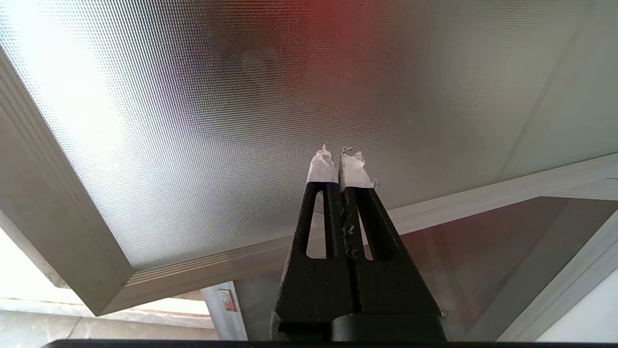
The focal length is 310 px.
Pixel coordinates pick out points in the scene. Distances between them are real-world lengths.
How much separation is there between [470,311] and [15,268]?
1329 mm

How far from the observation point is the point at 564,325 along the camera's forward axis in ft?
1.879

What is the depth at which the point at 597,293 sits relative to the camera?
1.651 ft

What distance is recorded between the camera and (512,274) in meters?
0.517

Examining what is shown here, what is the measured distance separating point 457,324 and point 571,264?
0.252 metres

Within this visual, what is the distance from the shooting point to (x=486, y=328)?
63.8 centimetres

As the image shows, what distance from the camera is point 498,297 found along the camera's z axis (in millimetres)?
564

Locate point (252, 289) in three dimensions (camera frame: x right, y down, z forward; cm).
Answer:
(-11.5, 22.6, 60.9)

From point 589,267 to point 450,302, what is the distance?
0.222 metres

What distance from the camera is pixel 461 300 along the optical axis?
1.897ft

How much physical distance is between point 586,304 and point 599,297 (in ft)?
0.105

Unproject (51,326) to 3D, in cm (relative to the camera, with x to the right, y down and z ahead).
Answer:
(-95.2, 55.9, 113.0)

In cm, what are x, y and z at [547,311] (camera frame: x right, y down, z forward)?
(43.2, 25.1, 56.4)

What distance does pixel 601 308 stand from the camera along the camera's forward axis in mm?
503

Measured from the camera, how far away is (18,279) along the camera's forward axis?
1043 millimetres

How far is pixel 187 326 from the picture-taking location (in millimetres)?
1134

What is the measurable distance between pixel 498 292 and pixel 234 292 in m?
0.494
